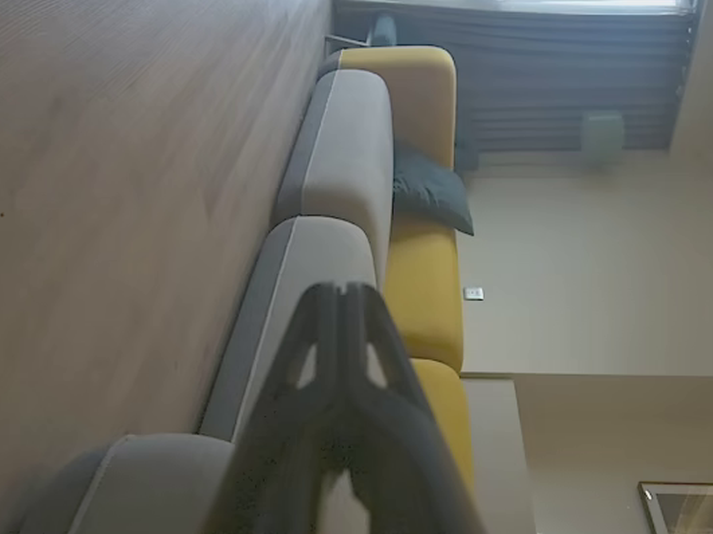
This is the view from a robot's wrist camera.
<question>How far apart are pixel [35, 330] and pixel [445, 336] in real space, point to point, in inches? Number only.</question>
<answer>68.5</answer>
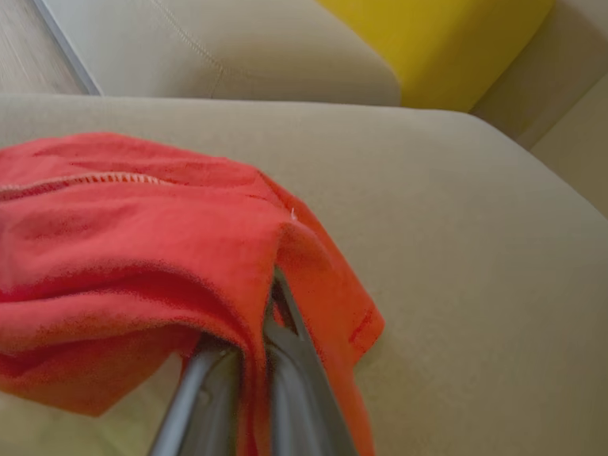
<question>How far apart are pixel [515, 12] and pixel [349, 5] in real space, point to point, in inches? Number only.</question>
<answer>14.5</answer>
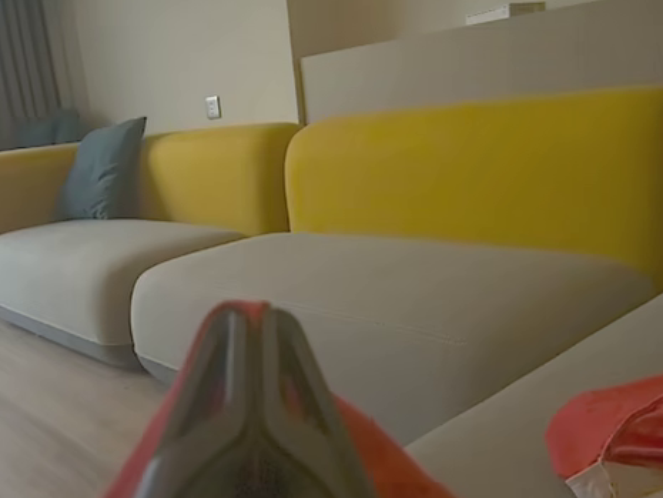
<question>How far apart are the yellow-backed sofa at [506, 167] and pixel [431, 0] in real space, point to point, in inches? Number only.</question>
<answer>42.9</answer>
